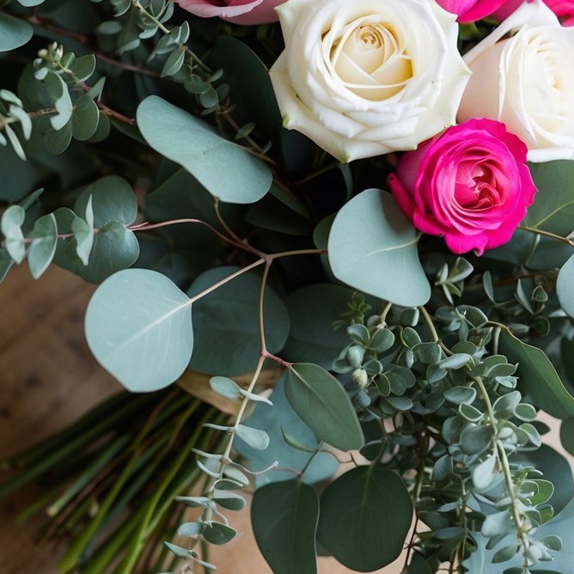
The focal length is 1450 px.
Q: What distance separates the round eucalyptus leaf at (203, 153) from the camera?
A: 59.6 centimeters from the camera.
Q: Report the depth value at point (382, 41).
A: Somewhere near 59.7 centimeters.
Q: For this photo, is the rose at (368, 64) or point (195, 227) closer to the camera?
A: The rose at (368, 64) is closest.
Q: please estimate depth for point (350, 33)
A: About 59.5 centimeters.
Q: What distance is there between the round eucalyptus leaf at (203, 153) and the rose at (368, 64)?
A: I get 7.7 centimeters.
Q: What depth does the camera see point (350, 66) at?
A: About 59.0 centimeters from the camera.
